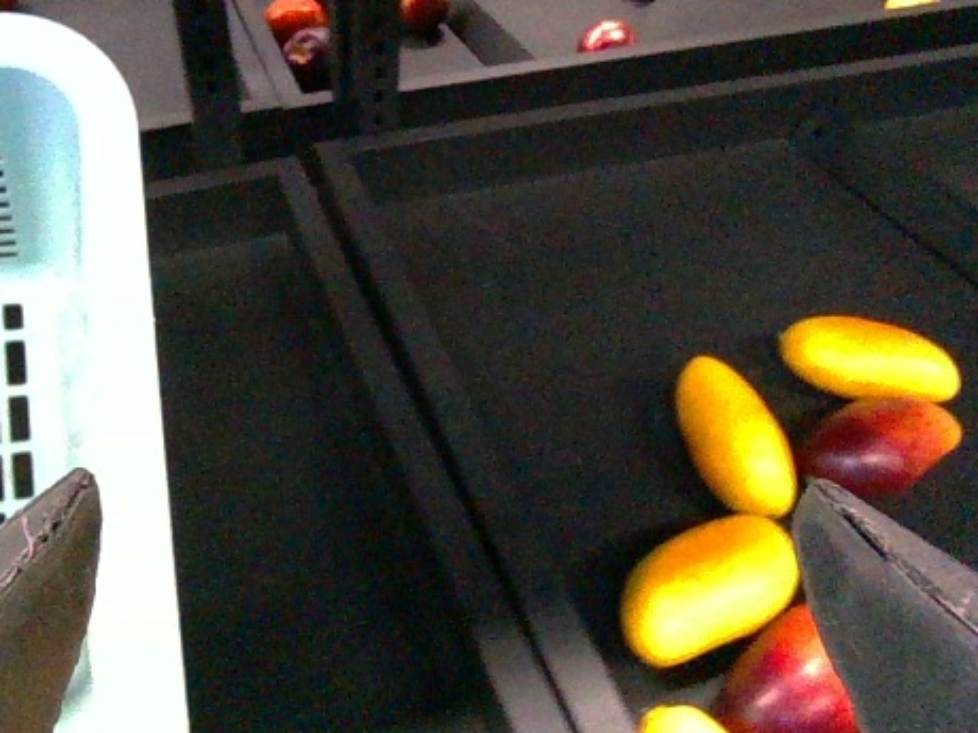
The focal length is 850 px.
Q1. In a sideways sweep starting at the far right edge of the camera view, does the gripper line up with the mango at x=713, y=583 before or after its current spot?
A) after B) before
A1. B) before

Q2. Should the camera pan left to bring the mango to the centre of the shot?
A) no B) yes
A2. A) no

